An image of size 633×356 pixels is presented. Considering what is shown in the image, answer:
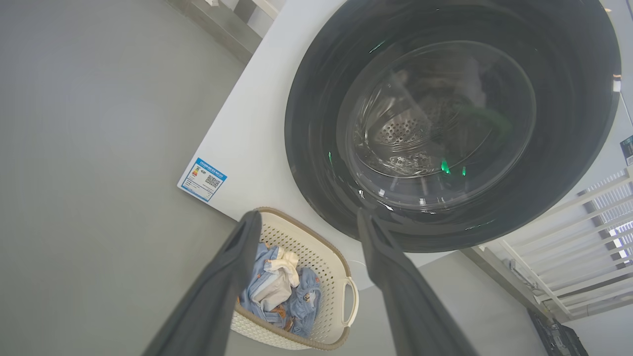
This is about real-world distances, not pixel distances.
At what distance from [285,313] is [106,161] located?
0.476m

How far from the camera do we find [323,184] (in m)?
0.438

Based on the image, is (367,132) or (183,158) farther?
(183,158)

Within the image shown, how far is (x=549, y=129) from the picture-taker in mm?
354

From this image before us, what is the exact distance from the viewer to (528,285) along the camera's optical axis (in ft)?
5.545

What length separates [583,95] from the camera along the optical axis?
1.020 ft

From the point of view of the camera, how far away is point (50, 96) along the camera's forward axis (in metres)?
0.480

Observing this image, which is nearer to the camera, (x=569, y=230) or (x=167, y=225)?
(x=167, y=225)

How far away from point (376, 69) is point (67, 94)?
648mm

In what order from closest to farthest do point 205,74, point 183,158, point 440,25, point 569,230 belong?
point 440,25
point 183,158
point 205,74
point 569,230

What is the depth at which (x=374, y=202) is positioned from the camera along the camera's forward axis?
47.5 cm

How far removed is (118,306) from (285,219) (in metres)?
0.316

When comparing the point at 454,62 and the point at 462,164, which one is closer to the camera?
the point at 454,62

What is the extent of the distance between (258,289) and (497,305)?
5.396 feet

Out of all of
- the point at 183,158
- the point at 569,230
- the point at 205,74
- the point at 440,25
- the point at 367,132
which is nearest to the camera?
the point at 440,25

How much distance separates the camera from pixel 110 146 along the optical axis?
508 millimetres

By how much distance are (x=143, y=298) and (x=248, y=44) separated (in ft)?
2.907

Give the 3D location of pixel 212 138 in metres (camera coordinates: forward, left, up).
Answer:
(0.439, 0.184, 0.058)

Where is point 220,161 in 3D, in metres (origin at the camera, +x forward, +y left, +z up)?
(0.470, 0.182, 0.018)

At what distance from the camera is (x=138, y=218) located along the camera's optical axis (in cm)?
46.6

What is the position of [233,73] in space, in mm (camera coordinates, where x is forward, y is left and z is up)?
(972, 328, 390)

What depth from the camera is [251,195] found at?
0.516m

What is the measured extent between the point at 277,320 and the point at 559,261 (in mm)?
2004
